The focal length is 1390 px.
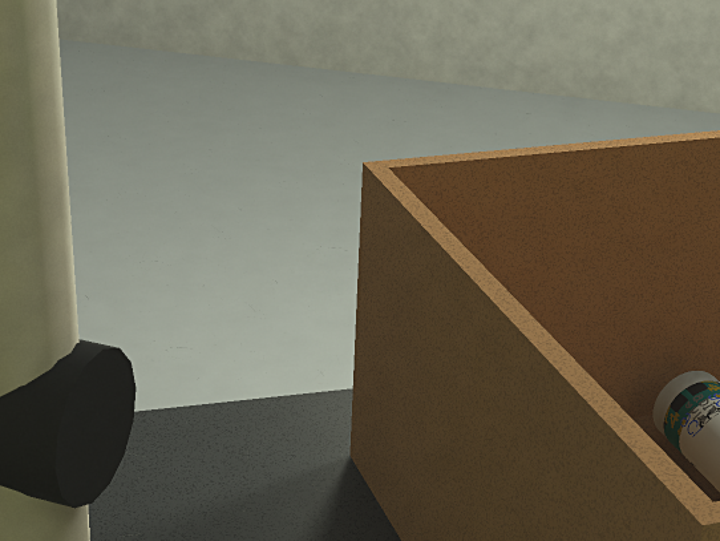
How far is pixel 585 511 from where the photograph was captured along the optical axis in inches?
25.14

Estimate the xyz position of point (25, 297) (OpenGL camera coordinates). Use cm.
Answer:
(-14.2, -1.1, -59.2)

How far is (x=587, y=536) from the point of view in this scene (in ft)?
2.096

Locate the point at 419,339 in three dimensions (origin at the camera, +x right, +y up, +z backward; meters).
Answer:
(0.035, -0.041, -0.820)

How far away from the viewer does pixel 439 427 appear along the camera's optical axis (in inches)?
31.68

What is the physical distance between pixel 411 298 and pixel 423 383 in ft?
0.166

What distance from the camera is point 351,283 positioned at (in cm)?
285.6

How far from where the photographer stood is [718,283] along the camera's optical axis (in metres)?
1.006

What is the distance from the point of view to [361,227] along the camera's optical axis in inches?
35.34

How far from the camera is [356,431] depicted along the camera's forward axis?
95.6 centimetres

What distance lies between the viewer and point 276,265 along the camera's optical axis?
2922 millimetres

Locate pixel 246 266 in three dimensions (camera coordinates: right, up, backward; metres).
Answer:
(-0.238, 0.008, -2.910)

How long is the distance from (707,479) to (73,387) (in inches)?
19.71

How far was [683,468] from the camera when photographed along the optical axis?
0.974 metres

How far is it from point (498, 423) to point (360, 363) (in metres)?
0.222
